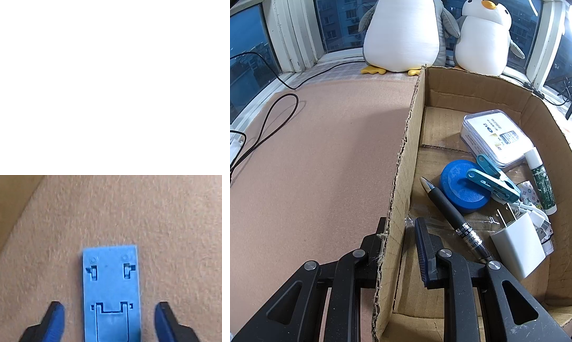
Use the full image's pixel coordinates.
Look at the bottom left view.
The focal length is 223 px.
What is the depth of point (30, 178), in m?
0.163
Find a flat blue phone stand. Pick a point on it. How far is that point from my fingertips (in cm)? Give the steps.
Where the fingertips would meet: pixel (110, 311), depth ≈ 12.9 cm
Flat blue phone stand: pixel (111, 306), depth ≈ 14.0 cm
Forward = object depth - fingertip depth = 14.0 - 12.9 = 1.1 cm
Right of the fingertips ≈ 0.1 cm
Down from the fingertips ≈ 0.0 cm
Distance = √(forward² + right² + down²) = √(1.1² + 0.1² + 0.0²) = 1.1 cm
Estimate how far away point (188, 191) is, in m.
0.163
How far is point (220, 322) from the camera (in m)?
0.131
